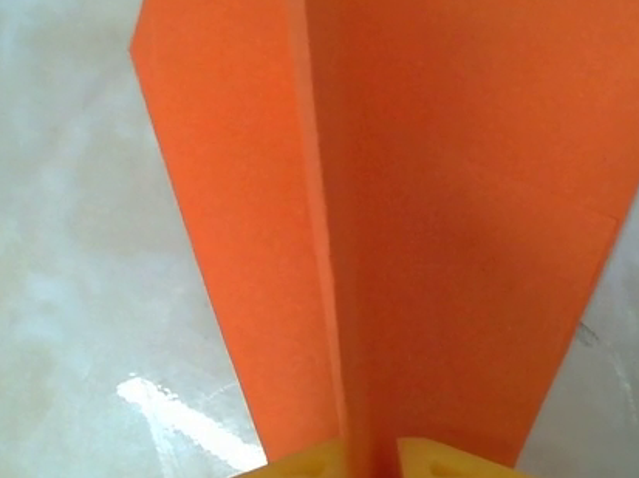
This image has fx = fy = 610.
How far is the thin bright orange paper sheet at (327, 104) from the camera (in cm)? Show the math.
True span ≈ 9.3 cm
Edges: (140, 24), (618, 229)
Apparent span = √((618 − 140)² + (229 − 24)²) = 520 px
Depth = focal length × true span ÷ apparent span = 610 × 9.3 ÷ 520 = 10.9 cm
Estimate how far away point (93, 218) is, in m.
0.116
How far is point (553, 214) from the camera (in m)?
0.097
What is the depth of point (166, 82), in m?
0.113
